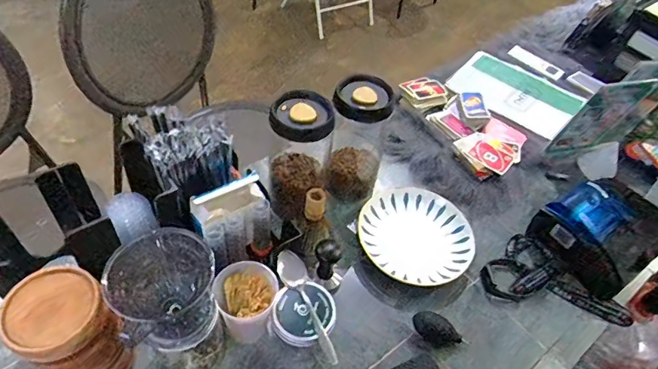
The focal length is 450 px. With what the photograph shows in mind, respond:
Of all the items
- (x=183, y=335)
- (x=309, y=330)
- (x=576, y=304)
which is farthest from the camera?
(x=576, y=304)

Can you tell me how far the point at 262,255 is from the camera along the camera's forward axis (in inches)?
30.14

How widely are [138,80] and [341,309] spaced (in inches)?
38.95

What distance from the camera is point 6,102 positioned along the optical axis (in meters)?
1.053

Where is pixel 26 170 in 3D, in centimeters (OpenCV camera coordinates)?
(-78.0, -3.6, 115.2)

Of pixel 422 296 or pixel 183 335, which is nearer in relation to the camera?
pixel 183 335

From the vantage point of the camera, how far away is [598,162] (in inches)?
40.17

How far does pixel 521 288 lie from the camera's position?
782mm

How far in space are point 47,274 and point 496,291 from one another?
0.667m

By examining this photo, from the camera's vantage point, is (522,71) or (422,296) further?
(522,71)

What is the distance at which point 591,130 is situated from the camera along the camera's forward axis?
993 millimetres

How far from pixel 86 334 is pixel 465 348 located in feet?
1.714

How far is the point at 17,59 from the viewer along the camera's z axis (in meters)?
0.998

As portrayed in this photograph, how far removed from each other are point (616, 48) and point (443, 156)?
0.659 m

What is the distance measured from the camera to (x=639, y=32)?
1106mm

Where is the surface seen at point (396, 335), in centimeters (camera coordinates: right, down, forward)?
(10.6, 23.8, 70.2)

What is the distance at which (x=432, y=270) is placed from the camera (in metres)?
0.775

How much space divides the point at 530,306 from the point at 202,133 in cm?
61.1

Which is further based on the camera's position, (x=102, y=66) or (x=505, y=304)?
(x=102, y=66)

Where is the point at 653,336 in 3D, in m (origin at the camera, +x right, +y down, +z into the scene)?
(1.122, 0.529, 1.547)

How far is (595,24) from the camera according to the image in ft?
3.815

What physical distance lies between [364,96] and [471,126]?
1.368 ft

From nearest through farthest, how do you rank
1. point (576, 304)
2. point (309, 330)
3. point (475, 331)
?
point (309, 330) < point (475, 331) < point (576, 304)
